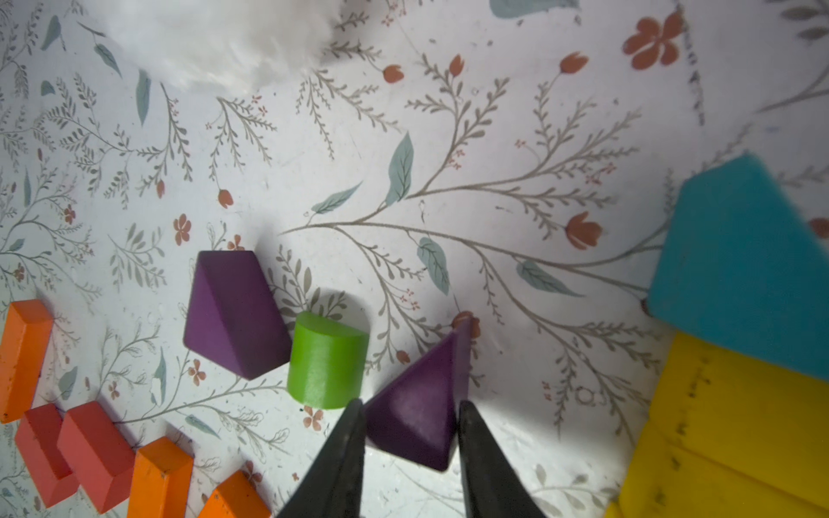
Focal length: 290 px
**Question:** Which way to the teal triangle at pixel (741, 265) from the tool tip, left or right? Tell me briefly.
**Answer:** right

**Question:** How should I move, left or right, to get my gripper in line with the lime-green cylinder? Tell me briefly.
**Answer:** left

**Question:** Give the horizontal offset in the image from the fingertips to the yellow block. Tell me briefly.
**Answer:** Probably 8.4 cm right.

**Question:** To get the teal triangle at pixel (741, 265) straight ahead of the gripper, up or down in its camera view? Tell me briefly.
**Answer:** The answer is up.

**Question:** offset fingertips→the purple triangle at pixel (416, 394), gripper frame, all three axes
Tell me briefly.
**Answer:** Head 0.1 cm right, 0.6 cm up and 0.4 cm forward.

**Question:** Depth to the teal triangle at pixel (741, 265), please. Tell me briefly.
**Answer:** Roughly 6.5 cm from the viewpoint.

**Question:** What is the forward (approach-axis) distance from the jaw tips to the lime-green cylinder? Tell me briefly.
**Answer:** I'd say 2.7 cm.

